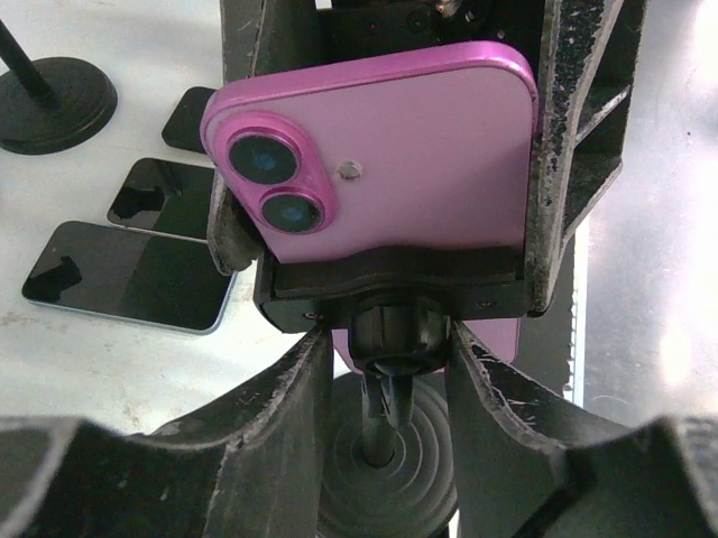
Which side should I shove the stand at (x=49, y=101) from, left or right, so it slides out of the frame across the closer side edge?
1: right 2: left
1: right
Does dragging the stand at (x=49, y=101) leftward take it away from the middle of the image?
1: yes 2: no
1: yes
